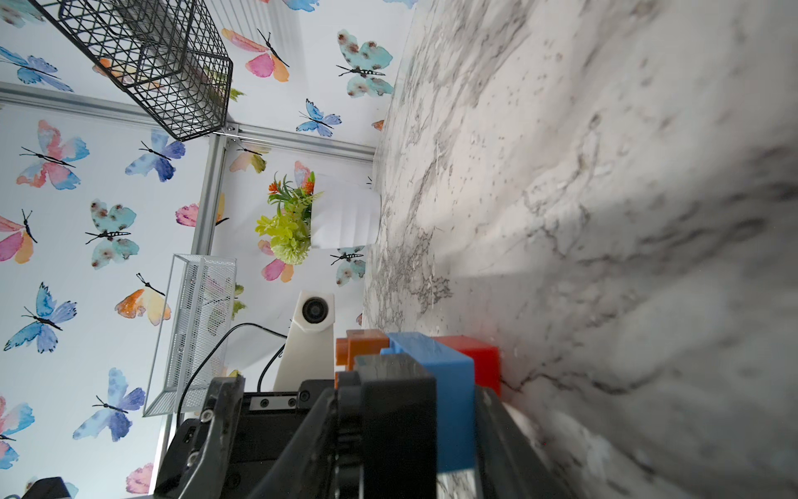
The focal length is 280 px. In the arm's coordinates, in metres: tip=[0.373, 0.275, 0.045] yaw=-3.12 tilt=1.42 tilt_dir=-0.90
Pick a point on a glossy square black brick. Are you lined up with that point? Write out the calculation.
Glossy square black brick: at (393, 414)
Spot straight below the gripper: (509, 407)
Offset right in the picture ~ 0.029 m, after correcting for the viewing angle (in raw pixels, the point is left of the landing spot)
Offset up in the picture ~ 0.000 m
Picture right, in the arm's axes = (cos(yaw), sin(yaw)) = (cos(-3.12), sin(-3.12)) = (-1.000, -0.022)
Picture up, in the arm's axes = (-sin(yaw), cos(yaw)) = (0.022, -1.000)
Move = offset right * picture right + offset up * picture up = 0.029 * (-1.000, -0.022) + 0.000 * (0.022, -1.000) = (-0.029, -0.001) m
Goal = tip + move = (0.373, 0.275) + (-0.029, -0.001) = (0.344, 0.274) m
Length of the move = sqrt((-0.029)**2 + (-0.001)**2) = 0.029 m
Lined up (within 0.02 m)? 0.029 >= 0.02, so no
